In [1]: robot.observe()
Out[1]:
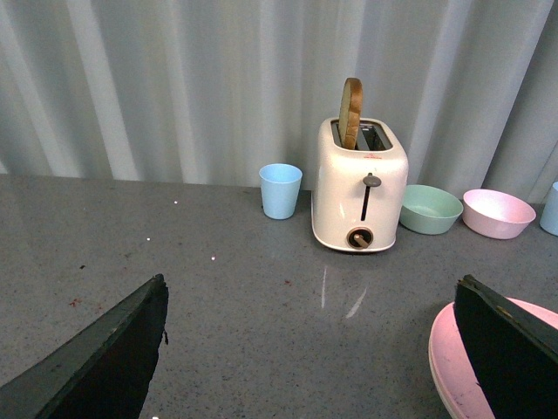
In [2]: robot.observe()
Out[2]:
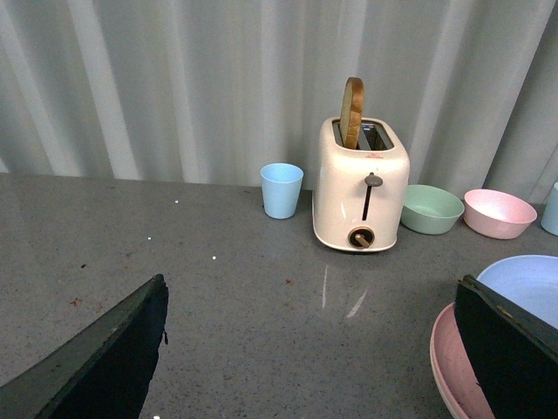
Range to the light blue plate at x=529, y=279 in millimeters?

422 mm.

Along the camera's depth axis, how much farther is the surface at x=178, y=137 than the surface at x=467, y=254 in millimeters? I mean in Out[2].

115 mm.

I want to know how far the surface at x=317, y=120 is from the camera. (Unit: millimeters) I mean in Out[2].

649 mm.

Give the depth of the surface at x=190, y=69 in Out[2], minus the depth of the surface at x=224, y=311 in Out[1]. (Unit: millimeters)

172 mm.

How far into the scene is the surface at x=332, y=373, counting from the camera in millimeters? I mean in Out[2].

376 mm.

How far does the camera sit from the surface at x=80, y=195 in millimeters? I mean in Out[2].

685 mm.

